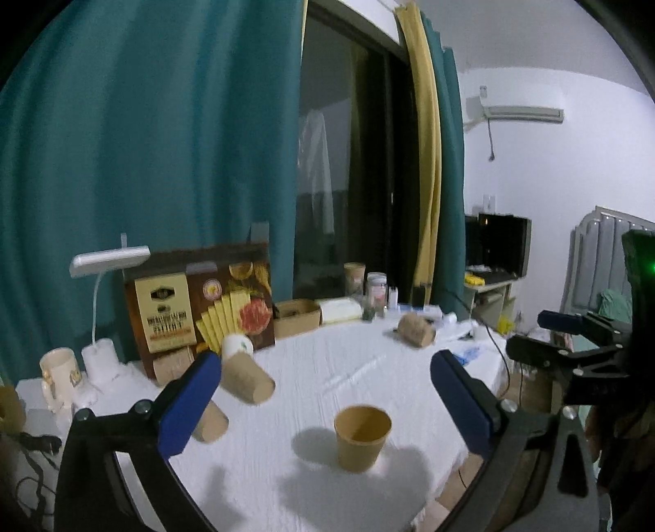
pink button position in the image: no pink button visible
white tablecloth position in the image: (348, 368)
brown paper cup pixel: (362, 437)
